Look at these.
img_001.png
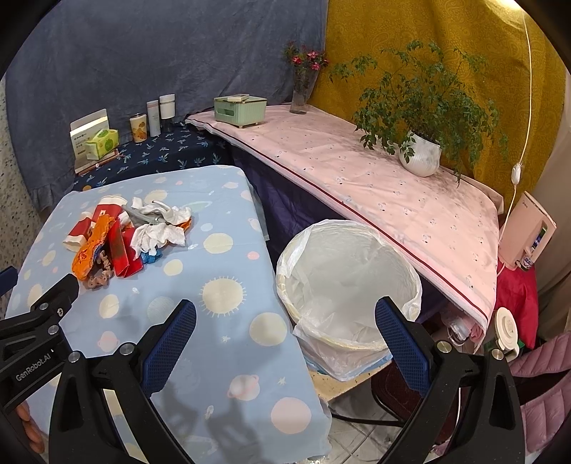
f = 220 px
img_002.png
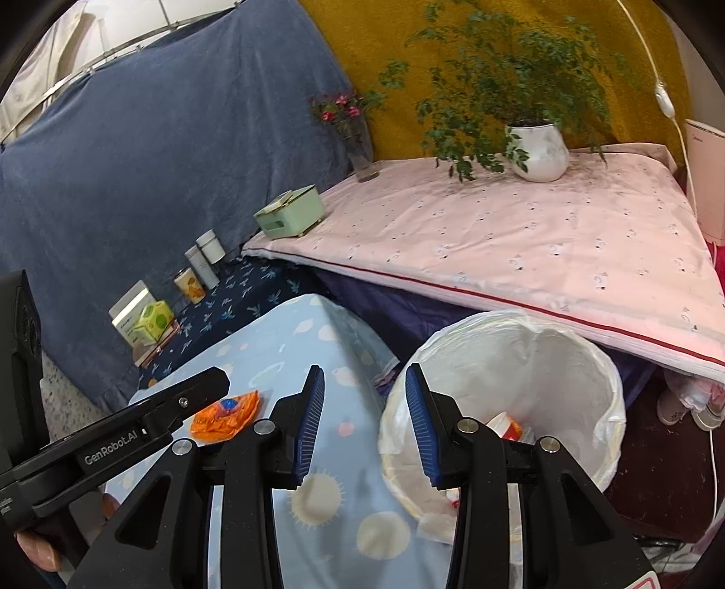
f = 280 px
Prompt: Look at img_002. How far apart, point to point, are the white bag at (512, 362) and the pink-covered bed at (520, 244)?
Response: roughly 178 millimetres

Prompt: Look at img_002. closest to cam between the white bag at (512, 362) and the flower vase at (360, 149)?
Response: the white bag

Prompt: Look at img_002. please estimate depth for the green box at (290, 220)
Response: roughly 742 millimetres

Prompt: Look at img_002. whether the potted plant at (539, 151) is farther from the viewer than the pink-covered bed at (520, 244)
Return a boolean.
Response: true

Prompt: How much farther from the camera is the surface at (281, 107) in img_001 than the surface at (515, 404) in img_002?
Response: 792 millimetres

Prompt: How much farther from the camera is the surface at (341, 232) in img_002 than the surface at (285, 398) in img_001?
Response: 472 millimetres

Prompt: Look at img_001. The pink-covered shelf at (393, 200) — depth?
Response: roughly 497 millimetres

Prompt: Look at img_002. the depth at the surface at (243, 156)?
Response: roughly 953 millimetres

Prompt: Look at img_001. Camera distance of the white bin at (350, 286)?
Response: roughly 496 millimetres

